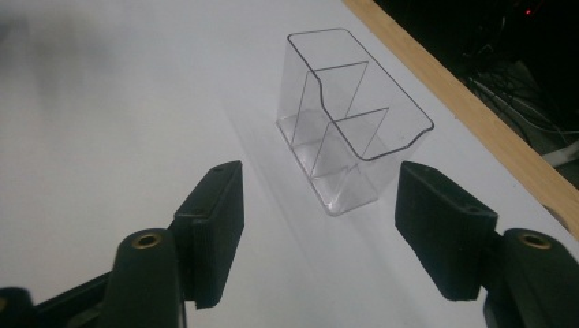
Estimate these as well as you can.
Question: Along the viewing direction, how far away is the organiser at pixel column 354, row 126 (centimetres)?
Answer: 24.8

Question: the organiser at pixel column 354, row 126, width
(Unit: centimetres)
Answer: 13.7

